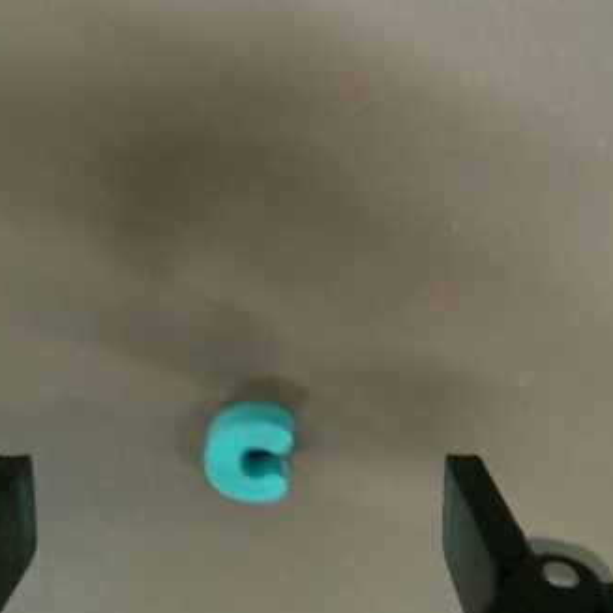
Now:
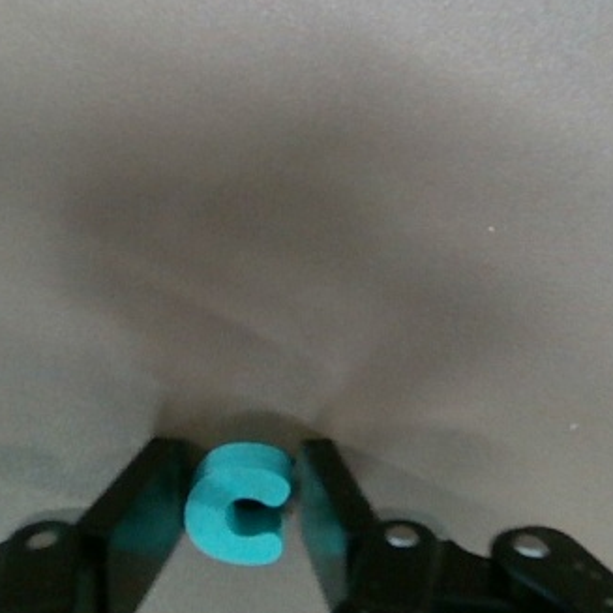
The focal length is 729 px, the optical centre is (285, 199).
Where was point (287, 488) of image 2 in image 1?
[290, 439]
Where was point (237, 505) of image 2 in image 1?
[248, 454]
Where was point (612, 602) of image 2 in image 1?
on the gripper
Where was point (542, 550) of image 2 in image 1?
on the gripper
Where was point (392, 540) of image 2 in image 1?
on the gripper
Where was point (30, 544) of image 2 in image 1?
on the gripper
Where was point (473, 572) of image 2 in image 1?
on the gripper
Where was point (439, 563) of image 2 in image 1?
on the gripper
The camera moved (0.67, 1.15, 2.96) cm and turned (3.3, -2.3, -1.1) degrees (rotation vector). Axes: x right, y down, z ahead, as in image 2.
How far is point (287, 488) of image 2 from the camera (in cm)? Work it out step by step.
Same point in image 1: (290, 439)
Lens distortion: small
Without the rotation = (290, 439) rotated by (-3.3, 2.3, 1.1) degrees = (315, 487)
Shift in x = 315 - 287 = 28 px
Pixels from centre = 315 - 285 = 30 px
Depth = (focal length × move right - pixels from centre × move ahead) / shift = (729 × 0.67 - 30 × 2.96) / 28 = (488.43 - 88.8) / 28 = 399.63 / 28 = 14.3 cm
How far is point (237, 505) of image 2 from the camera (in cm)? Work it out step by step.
Same point in image 1: (248, 454)
Lens distortion: small
Without the rotation = (248, 454) rotated by (-3.3, 2.3, 1.1) degrees = (271, 501)
Shift in x = 271 - 237 = 34 px
Pixels from centre = 271 - 285 = -14 px
Depth = (focal length × move right - pixels from centre × move ahead) / shift = (729 × 0.67 - (-14) × 2.96) / 34 = (488.43 - (-41.44)) / 34 = 529.87 / 34 = 15.6 cm
